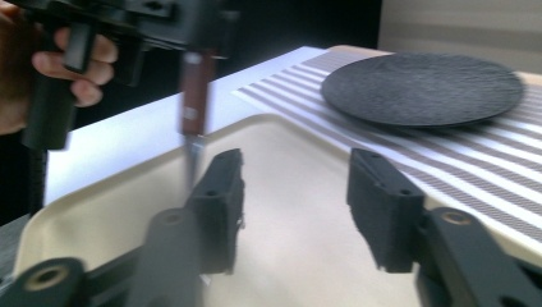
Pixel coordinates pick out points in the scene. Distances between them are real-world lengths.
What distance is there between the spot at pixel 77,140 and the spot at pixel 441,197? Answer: About 45.0cm
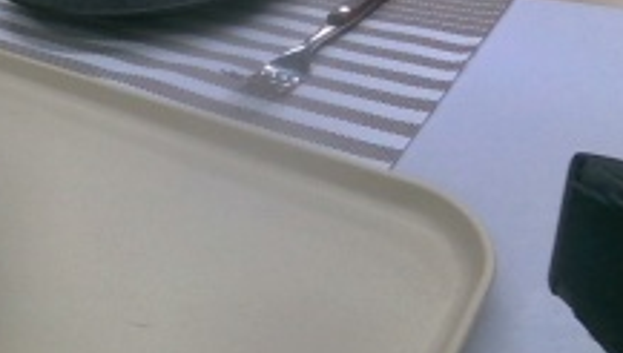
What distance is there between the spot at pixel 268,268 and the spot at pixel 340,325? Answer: About 3.1cm
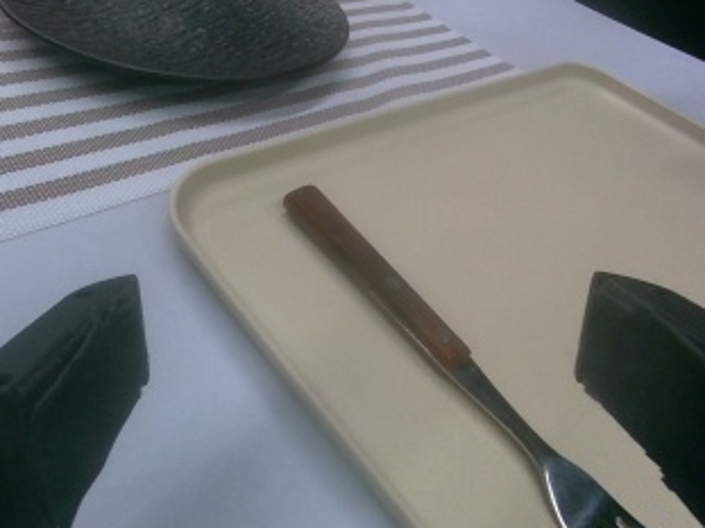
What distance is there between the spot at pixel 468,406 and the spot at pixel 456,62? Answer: About 29.6cm
